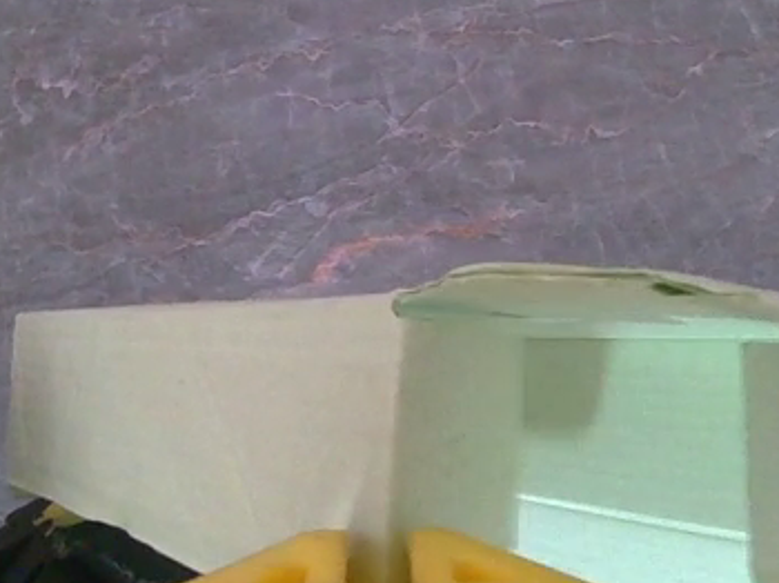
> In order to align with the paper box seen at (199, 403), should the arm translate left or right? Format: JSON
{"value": "left"}
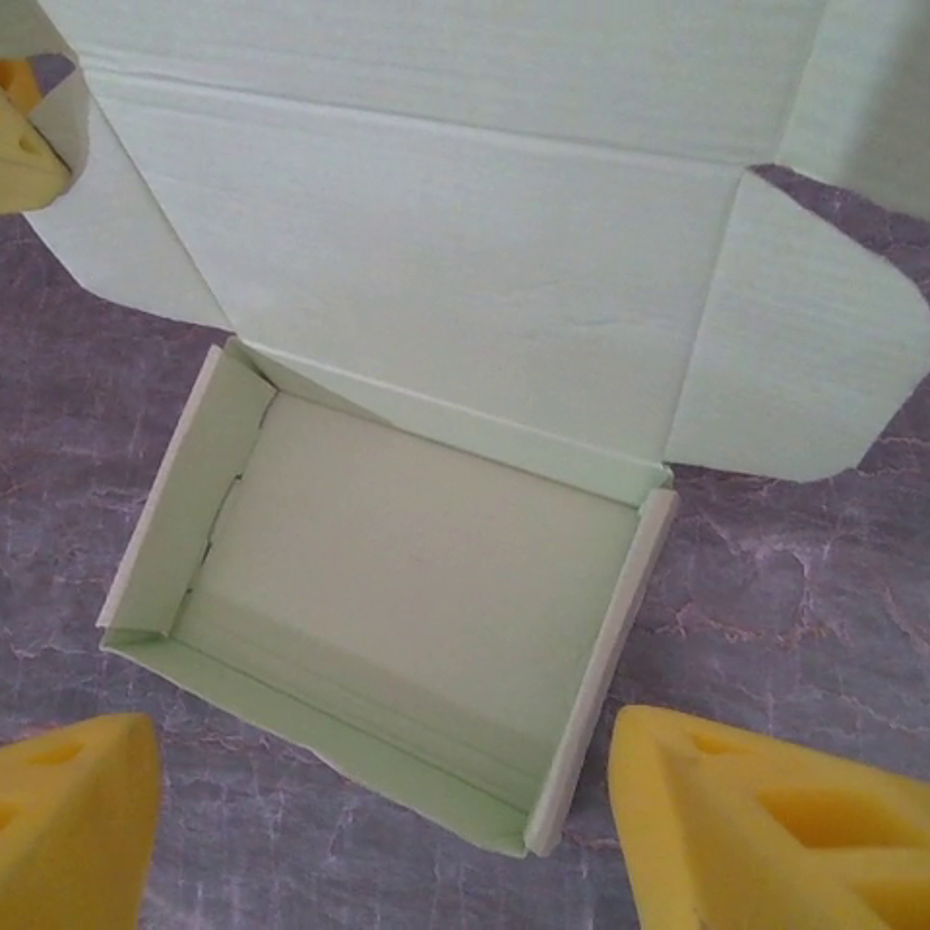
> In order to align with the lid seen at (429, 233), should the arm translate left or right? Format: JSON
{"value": "right"}
